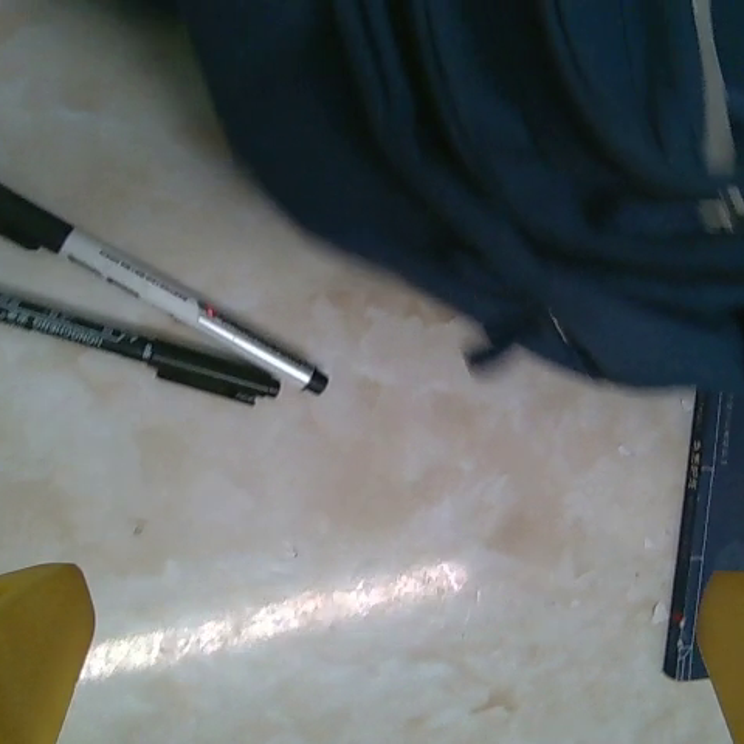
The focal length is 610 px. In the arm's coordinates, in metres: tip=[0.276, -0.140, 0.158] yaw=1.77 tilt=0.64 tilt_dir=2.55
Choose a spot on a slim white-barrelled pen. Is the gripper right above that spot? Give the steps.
Slim white-barrelled pen: pixel (137, 276)
Where the gripper would land: (206, 464)
Error right in the picture: about -0.024 m
Error up in the picture: about 0.066 m
Picture right, in the arm's axes = (cos(yaw), sin(yaw)) = (cos(1.77), sin(1.77)) = (-0.198, 0.980)
Picture up, in the arm's axes = (-sin(yaw), cos(yaw)) = (-0.980, -0.198)
Move = error right * picture right + error up * picture up = -0.024 * (-0.198, 0.980) + 0.066 * (-0.980, -0.198) = (-0.060, -0.037) m
Goal = tip + move = (0.276, -0.140) + (-0.060, -0.037) = (0.216, -0.177) m
Distance to move = sqrt((-0.060)^2 + (-0.037)^2) = 0.070 m
Lined up (within 0.02 m)? 0.070 >= 0.02, so no
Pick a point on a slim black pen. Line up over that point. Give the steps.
Slim black pen: pixel (75, 326)
Where the gripper would land: (206, 464)
Error right in the picture: about -0.043 m
Error up in the picture: about 0.049 m
Picture right, in the arm's axes = (cos(yaw), sin(yaw)) = (cos(1.77), sin(1.77)) = (-0.198, 0.980)
Picture up, in the arm's axes = (-sin(yaw), cos(yaw)) = (-0.980, -0.198)
Move = error right * picture right + error up * picture up = -0.043 * (-0.198, 0.980) + 0.049 * (-0.980, -0.198) = (-0.040, -0.052) m
Goal = tip + move = (0.276, -0.140) + (-0.040, -0.052) = (0.236, -0.192) m
Distance to move = sqrt((-0.040)^2 + (-0.052)^2) = 0.066 m
Lined up to begin with (within 0.02 m)? 0.066 >= 0.02, so no
